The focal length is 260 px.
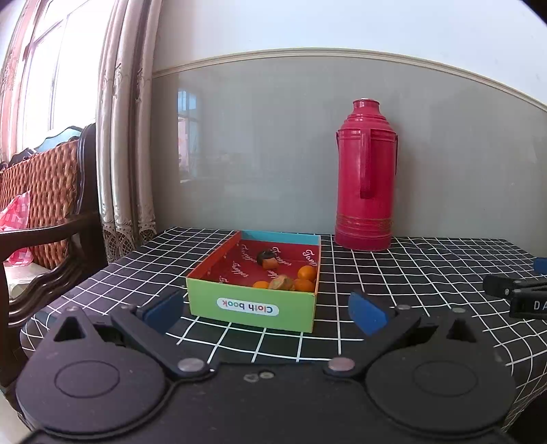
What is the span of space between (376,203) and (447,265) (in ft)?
0.722

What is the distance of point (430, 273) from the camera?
0.431 metres

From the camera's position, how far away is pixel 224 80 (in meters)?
0.673

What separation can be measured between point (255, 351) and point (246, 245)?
0.287 metres

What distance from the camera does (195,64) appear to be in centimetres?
67.3

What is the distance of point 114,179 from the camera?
635 millimetres

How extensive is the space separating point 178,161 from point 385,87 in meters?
0.670

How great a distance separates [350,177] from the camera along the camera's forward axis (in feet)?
1.796

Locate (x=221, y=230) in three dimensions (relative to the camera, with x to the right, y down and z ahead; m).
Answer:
(-0.145, -0.003, 0.784)

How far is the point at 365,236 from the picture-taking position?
55.9cm

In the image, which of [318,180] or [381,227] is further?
[318,180]

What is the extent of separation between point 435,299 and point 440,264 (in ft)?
0.566

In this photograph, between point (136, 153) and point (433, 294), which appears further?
point (136, 153)

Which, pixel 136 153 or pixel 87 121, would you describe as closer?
pixel 136 153

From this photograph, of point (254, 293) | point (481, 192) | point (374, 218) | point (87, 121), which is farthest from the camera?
point (87, 121)

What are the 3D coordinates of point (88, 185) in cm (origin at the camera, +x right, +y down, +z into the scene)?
(-61.1, -15.4, 69.9)

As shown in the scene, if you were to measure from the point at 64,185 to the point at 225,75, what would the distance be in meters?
0.670

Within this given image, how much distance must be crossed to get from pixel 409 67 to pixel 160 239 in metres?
0.873

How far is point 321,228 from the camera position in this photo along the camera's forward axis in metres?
0.723

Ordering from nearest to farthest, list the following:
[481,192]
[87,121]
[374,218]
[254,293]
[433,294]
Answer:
1. [254,293]
2. [433,294]
3. [374,218]
4. [481,192]
5. [87,121]

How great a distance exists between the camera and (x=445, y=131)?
1.905ft

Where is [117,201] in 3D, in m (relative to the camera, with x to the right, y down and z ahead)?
(-0.441, -0.086, 0.650)

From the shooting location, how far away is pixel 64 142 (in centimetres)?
69.9
